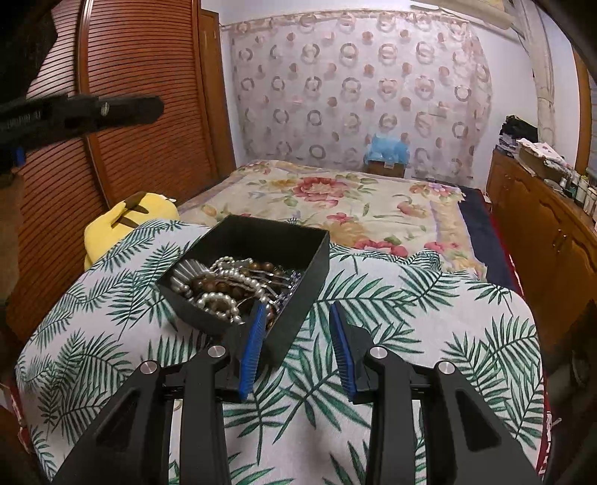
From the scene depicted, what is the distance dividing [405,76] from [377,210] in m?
1.36

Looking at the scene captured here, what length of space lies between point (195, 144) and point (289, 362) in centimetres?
126.5

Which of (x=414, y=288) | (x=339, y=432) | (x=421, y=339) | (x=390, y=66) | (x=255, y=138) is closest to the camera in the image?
(x=339, y=432)

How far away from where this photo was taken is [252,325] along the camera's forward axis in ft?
0.32

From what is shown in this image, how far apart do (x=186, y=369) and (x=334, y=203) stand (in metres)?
0.98

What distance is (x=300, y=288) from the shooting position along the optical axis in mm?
176

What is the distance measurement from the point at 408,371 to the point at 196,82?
142.6cm

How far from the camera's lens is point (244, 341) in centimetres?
8.6

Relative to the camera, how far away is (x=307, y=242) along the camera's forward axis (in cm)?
23.5

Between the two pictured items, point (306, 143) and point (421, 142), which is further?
point (306, 143)

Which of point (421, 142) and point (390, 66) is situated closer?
point (390, 66)

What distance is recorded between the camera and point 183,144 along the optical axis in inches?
39.46

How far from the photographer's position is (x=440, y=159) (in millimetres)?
1543

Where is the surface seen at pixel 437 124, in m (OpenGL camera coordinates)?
(1.135, 1.033, -1.398)

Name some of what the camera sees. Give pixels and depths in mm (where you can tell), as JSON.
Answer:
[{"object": "black open box", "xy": [291, 239], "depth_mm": 243}, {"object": "fern-print cloth", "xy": [410, 299], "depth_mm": 214}, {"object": "floral bedspread", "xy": [336, 198], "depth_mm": 1034}, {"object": "wooden slatted wardrobe", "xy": [131, 56]}, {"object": "yellow plush toy", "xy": [127, 216], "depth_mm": 587}]

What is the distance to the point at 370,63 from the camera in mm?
1304

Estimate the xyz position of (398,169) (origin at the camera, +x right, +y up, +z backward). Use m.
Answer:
(0.782, 0.641, -1.584)

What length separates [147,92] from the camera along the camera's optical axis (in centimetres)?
68.4
